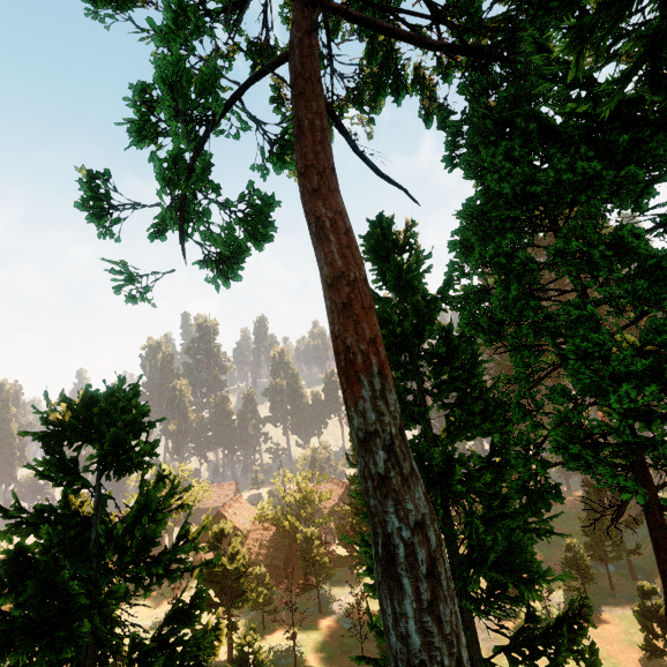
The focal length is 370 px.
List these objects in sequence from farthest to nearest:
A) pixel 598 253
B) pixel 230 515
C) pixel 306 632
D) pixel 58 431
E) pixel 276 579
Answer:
pixel 230 515
pixel 276 579
pixel 306 632
pixel 58 431
pixel 598 253

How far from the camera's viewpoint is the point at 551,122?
1239cm

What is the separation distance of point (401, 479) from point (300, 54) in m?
12.5

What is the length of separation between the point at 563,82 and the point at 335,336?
38.7 feet

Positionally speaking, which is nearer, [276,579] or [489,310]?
[489,310]

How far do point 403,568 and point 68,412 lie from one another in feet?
36.8

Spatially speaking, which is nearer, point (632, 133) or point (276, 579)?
point (632, 133)

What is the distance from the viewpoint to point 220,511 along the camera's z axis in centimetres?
6263

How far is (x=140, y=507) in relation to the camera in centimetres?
1145

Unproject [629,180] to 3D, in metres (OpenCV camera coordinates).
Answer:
(8.97, -4.64, 11.53)

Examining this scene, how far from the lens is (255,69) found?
23868 millimetres

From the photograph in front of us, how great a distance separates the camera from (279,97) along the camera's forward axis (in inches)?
924

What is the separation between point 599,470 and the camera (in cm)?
971

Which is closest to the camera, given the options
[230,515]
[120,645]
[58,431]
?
[58,431]

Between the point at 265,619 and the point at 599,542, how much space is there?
1462 inches

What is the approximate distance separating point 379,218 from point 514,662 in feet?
53.5

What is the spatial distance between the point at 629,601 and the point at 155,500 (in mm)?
47038

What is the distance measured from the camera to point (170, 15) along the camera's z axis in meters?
12.3

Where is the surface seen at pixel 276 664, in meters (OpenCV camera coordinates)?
(-5.19, 29.73, 33.02)

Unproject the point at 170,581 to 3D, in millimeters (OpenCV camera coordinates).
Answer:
(-5126, 7750, 11389)

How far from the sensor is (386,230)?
50.3 feet

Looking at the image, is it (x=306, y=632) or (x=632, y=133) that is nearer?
(x=632, y=133)

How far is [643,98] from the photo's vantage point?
33.2 ft
